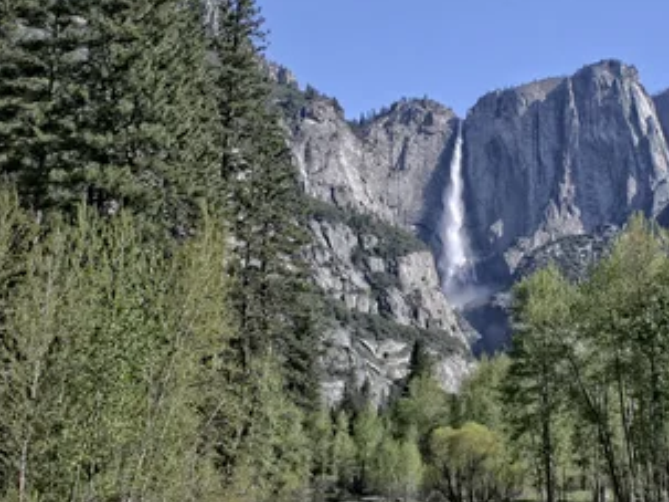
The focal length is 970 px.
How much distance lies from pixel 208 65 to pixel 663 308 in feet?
95.9

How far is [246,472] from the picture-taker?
1815 inches

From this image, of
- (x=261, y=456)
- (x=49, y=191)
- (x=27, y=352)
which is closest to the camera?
(x=27, y=352)

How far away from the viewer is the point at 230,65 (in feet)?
181

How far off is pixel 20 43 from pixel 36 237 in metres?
14.7

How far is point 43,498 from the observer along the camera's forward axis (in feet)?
103

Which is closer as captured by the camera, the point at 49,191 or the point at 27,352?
the point at 27,352

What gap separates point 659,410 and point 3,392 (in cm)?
3851

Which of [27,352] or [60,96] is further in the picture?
[60,96]

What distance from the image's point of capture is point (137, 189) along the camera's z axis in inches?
1581

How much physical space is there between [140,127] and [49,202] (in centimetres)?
472

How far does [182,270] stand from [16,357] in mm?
7339

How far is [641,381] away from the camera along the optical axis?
188ft

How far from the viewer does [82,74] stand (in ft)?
138

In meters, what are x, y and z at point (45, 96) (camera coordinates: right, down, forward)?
(-12.16, -6.60, 42.80)

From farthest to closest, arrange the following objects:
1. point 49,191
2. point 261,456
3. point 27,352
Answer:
point 261,456 > point 49,191 > point 27,352

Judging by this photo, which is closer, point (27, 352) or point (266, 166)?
point (27, 352)

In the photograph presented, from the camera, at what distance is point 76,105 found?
1638 inches

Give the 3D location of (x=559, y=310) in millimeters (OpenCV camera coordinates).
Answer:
(15108, 4020, 64417)

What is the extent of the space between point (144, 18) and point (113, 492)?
69.6 feet

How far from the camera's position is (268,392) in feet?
167

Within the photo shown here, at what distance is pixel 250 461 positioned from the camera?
48.8 metres

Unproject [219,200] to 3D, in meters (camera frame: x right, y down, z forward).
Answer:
(-5.57, -2.53, 48.85)
